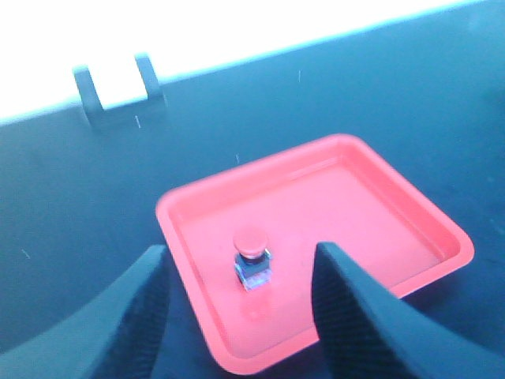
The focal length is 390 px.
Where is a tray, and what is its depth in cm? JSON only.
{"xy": [328, 189], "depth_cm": 57.7}
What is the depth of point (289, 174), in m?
0.59
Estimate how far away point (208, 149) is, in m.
0.66
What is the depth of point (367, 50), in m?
0.91
